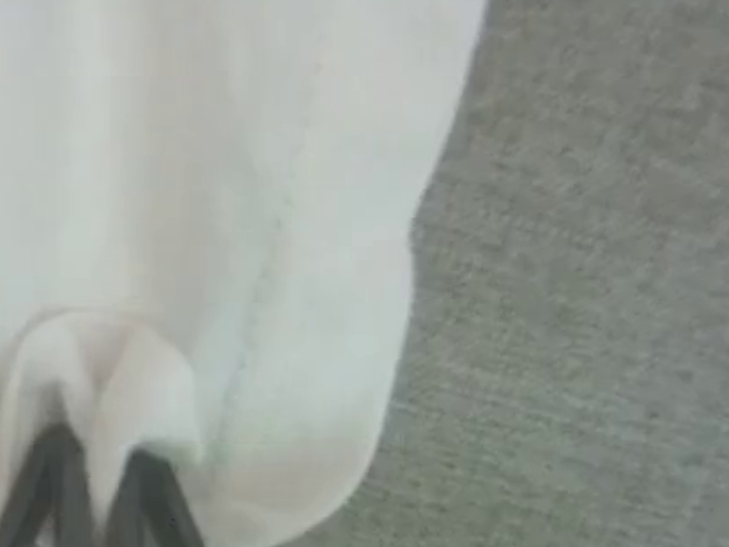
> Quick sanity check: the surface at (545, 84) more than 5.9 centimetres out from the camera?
Yes.
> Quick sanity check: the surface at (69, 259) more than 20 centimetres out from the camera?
No.
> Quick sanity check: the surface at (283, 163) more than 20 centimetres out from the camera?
No.
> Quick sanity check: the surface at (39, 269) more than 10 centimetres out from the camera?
No.
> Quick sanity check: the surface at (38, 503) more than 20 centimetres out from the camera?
No.
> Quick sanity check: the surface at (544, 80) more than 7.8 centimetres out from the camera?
Yes.
